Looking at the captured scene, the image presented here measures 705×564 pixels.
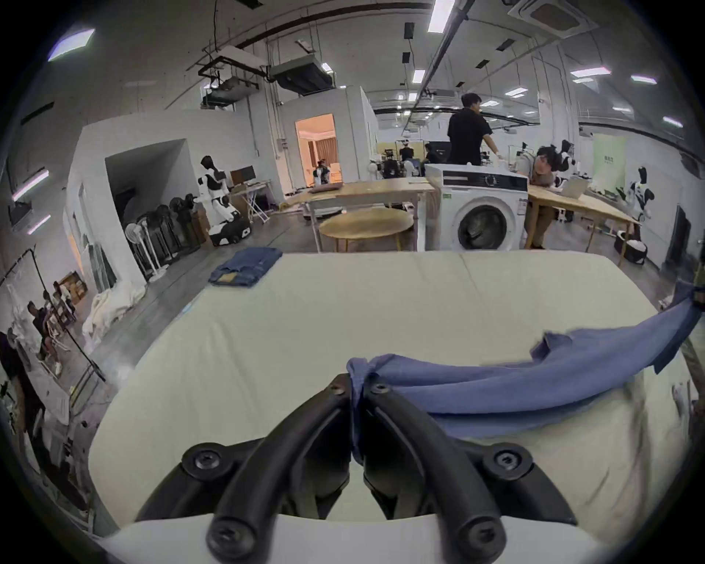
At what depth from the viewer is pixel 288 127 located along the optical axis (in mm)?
4689

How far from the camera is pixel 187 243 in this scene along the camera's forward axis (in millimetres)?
3482

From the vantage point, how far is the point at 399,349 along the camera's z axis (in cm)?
40.6

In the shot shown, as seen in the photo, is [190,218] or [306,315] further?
[190,218]

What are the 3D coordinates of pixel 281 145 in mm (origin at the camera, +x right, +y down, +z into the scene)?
(-1970, -3816, 4799)

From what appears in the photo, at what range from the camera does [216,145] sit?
346.5 cm

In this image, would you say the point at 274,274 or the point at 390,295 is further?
the point at 274,274

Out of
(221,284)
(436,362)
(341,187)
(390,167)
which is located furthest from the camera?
(390,167)

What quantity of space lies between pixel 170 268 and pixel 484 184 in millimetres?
4352

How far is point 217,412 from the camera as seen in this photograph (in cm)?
29.6

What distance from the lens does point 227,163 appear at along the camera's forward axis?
154.39 inches

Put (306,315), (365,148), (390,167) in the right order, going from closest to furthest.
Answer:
(306,315), (390,167), (365,148)

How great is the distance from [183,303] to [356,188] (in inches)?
81.28

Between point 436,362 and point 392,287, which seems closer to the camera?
point 436,362

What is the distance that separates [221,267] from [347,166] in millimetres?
5541

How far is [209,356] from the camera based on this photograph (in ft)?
1.37

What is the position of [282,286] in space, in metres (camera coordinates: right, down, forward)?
(-0.229, 0.014, 0.656)

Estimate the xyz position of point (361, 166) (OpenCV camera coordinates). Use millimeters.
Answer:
(232, -3243, 5261)

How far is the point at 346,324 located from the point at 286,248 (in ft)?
7.17

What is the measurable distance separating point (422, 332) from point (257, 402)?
366 mm

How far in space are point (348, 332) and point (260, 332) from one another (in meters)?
0.22

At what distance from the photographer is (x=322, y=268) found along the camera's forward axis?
0.74m

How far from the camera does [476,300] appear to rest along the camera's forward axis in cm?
49.4
